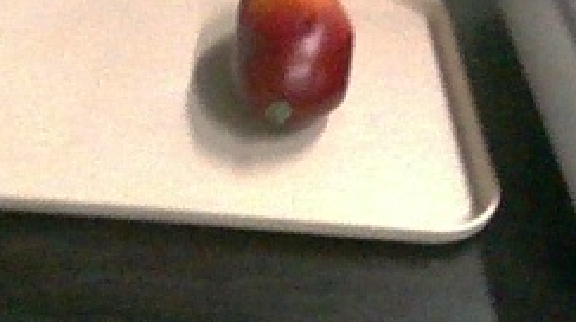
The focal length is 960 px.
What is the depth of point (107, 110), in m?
0.477
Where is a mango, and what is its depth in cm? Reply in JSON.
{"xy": [292, 41], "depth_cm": 44.6}
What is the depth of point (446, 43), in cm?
52.8
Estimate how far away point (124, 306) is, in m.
0.376
